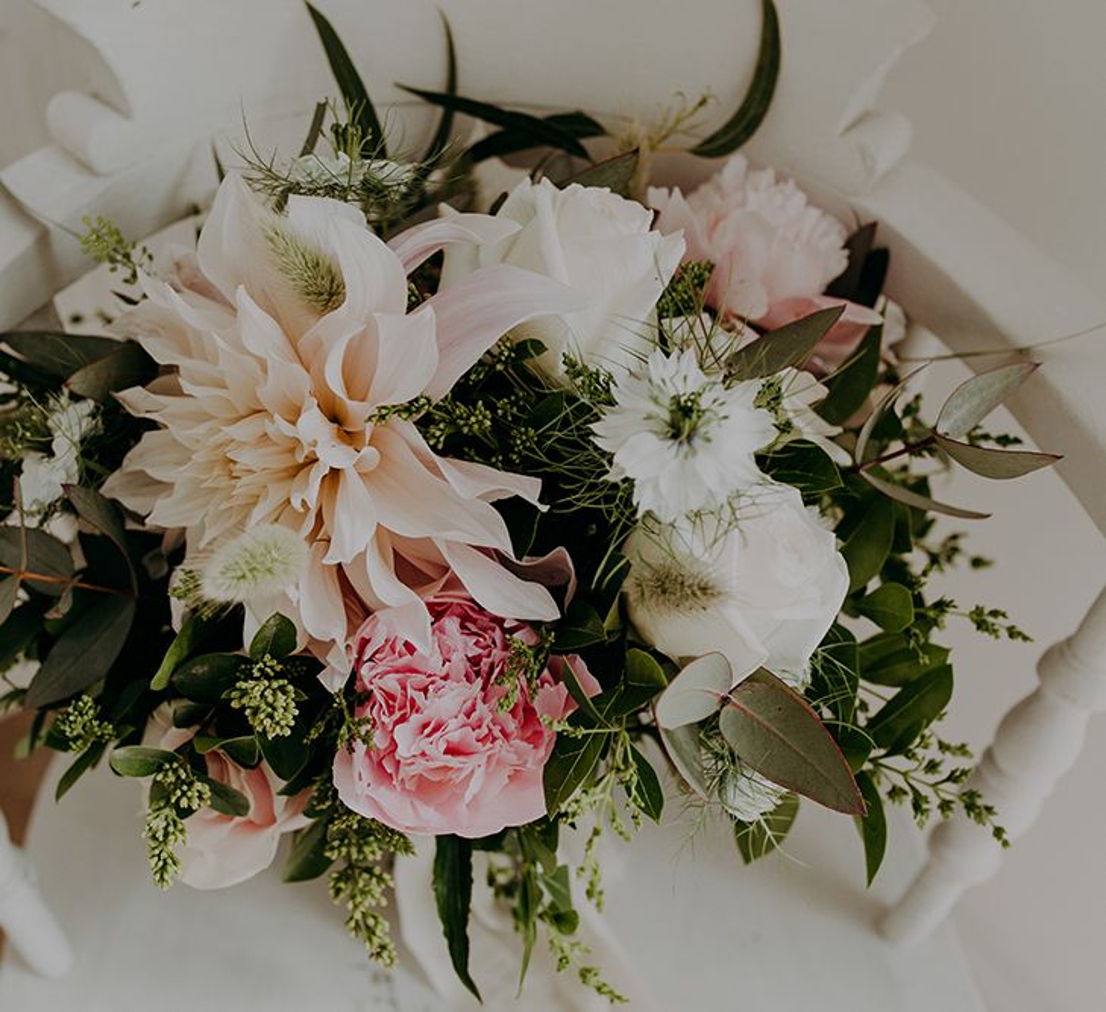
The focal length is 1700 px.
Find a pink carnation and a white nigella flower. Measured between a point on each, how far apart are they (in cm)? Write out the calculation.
Pink carnation: pixel (452, 724), depth ~ 59.0 cm
White nigella flower: pixel (683, 436), depth ~ 51.5 cm
Difference in the image plane ~ 12.2 cm
Depth difference = 59.0 - 51.5 = 7.5 cm
Straight-line distance = sqrt(difference in the image plane**2 + depth difference**2) = sqrt(12.2**2 + 7.5**2) = 14.3 cm
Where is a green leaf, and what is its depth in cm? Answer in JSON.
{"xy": [509, 120], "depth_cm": 75.1}
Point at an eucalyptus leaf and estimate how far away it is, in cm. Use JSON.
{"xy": [455, 902], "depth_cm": 67.4}
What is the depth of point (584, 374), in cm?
58.2
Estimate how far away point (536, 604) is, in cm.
58.5
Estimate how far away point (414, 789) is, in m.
0.60
